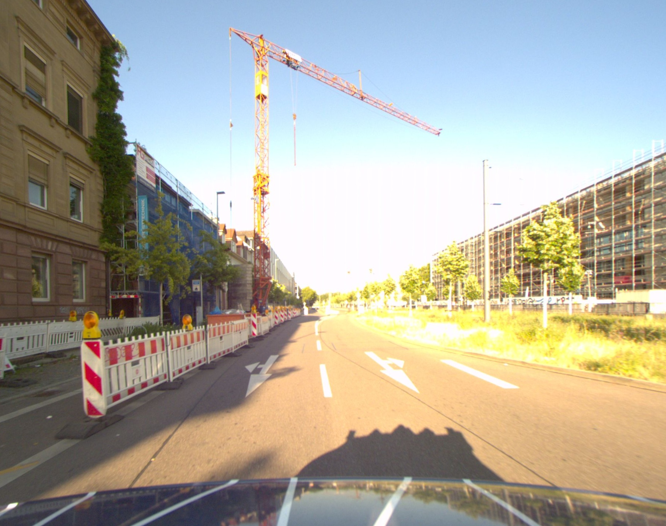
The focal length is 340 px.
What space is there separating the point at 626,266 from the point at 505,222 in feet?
102

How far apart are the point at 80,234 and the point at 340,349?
12597 mm

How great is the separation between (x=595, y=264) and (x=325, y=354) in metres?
71.0

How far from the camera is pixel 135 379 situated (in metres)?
5.06

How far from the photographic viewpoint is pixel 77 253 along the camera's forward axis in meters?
13.7

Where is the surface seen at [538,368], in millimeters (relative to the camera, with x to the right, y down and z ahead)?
(4523, 2418, 7868)

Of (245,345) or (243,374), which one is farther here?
(245,345)

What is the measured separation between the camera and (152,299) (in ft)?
56.1

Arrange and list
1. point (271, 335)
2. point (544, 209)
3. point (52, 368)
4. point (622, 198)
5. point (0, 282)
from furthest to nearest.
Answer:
point (622, 198) → point (271, 335) → point (544, 209) → point (0, 282) → point (52, 368)

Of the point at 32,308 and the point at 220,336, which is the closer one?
the point at 220,336

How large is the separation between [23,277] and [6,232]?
1602mm

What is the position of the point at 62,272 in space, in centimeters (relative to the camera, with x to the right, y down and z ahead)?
(-1113, 36, 1264)

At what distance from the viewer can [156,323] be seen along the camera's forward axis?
50.0 ft

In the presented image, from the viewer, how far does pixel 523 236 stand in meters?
15.8

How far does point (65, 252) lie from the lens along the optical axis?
12929 millimetres

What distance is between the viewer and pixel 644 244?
5251 cm

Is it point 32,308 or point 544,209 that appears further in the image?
point 544,209

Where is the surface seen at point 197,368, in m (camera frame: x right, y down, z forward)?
(-3.34, 2.58, 7.63)

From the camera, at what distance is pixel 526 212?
7637 cm

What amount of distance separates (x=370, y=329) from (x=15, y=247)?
54.9ft

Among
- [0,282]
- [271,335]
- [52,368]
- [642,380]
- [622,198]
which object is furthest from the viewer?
[622,198]

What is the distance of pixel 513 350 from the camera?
9769 millimetres

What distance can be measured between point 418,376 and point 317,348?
588 cm
